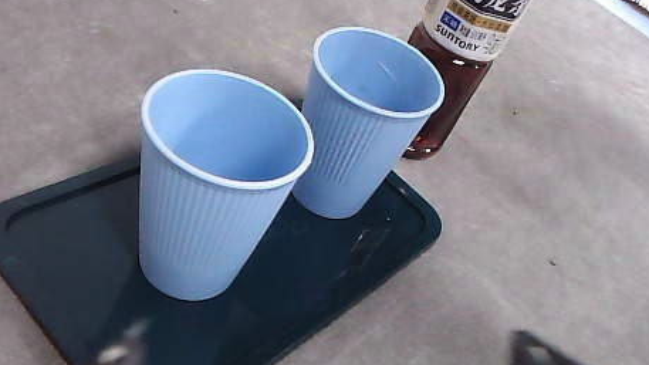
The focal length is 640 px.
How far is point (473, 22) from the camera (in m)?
0.438
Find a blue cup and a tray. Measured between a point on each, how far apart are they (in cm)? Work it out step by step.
Blue cup: at (226, 151), depth ≈ 37.2 cm
Tray: at (58, 240), depth ≈ 37.1 cm
Gap across the image ≈ 10.9 cm
Depth gap = 37.2 - 37.1 = 0.1 cm
Total distance = sqrt(gap across the image^2 + depth gap^2) = sqrt(10.9^2 + 0.1^2) = 10.9 cm
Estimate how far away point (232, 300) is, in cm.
38.1
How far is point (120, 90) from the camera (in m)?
0.478
